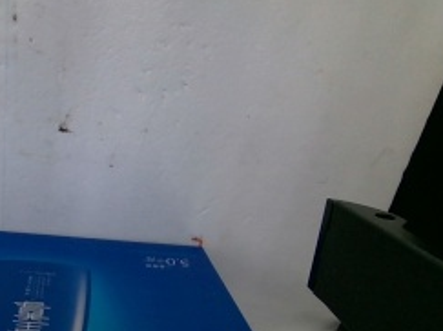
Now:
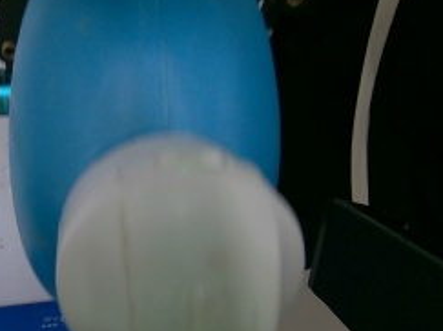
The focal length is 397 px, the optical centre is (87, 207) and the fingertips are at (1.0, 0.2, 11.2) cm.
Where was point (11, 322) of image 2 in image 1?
[108, 255]
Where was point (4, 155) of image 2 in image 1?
[152, 53]
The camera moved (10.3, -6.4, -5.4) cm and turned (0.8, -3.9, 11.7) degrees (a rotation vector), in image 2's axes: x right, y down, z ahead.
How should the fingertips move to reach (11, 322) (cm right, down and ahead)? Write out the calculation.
Match in image 1: (108, 255)
Lens distortion: small
With the camera's turn undone = (108, 255) rotated by (-0.8, 3.9, -11.7) degrees = (145, 253)
Parallax in x = 145 − 11 = 134 px
Pixels from centre = 145 − 87 = 58 px
Depth = (focal length × move right − pixels from centre × move ahead) / parallax = (397 × 10.3 − 58 × (-5.4)) / 134 = (4089.1 − (-313.2)) / 134 = 4402.3 / 134 = 32.9 cm
Right of the camera = (x − centre x) × depth / focal length = (11 − 87) × 32.9 / 397 = -6.3 cm
Down from the camera = (y − centre y) × depth / focal length = (322 − 207) × 32.9 / 397 = 9.5 cm
Offset = (right, down, depth) − fingertips = (-6.3, 9.5, 32.9) − (1.0, 0.2, 11.2) = (-7.3, 9.3, 21.7) cm
Between the fingers? no
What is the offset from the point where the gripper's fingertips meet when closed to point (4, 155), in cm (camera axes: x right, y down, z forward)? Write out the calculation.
Match in image 1: (152, 53)
Lens distortion: small
With the camera's turn undone = (152, 53) rotated by (-0.8, 3.9, -11.7) degrees = (147, 45)
Parallax in x = 147 − 4 = 143 px
Pixels from centre = 147 − 87 = 60 px
Depth = (focal length × move right − pixels from centre × move ahead) / parallax = (397 × 10.3 − 60 × (-5.4)) / 143 = (4089.1 − (-324)) / 143 = 4413.1 / 143 = 30.9 cm
Right of the camera = (x − centre x) × depth / focal length = (4 − 87) × 30.9 / 397 = -6.5 cm
Down from the camera = (y − centre y) × depth / focal length = (155 − 207) × 30.9 / 397 = -4.0 cm
Offset = (right, down, depth) − fingertips = (-6.5, -4.0, 30.9) − (1.0, 0.2, 11.2) = (-7.5, -4.2, 19.7) cm
Between the fingers? no
